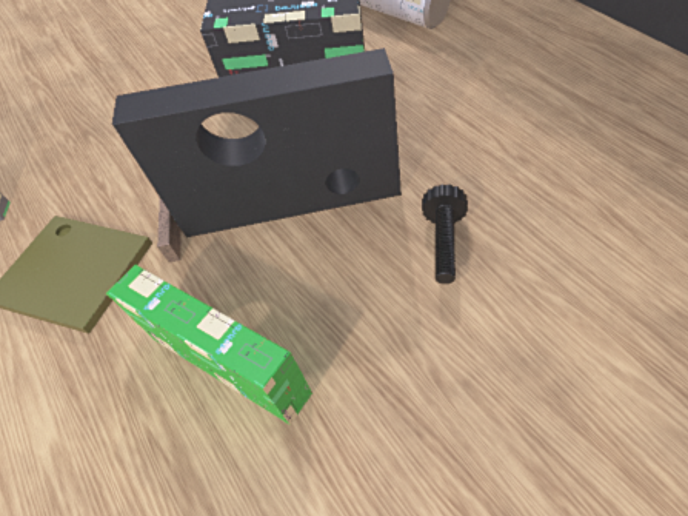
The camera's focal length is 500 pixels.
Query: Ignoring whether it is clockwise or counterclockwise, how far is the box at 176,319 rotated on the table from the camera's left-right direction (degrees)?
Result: 34
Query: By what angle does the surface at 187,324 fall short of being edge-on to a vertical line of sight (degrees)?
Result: 90
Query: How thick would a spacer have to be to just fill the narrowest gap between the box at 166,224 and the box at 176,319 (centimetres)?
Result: 5.3
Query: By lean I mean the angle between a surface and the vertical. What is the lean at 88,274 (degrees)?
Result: 90
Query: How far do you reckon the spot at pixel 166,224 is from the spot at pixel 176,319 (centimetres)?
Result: 13.8
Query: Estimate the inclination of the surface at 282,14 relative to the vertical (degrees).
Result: 88
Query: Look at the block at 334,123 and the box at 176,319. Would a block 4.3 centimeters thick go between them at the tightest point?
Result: Yep
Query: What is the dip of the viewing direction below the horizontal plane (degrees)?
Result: 53
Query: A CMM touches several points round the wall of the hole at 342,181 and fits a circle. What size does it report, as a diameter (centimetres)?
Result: 2.9
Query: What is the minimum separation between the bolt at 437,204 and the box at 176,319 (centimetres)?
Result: 12.1
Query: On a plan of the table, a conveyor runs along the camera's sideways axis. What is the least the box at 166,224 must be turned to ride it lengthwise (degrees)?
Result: 80
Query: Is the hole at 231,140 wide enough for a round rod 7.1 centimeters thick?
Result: Nope
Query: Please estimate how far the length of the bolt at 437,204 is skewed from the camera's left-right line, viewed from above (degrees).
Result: 84
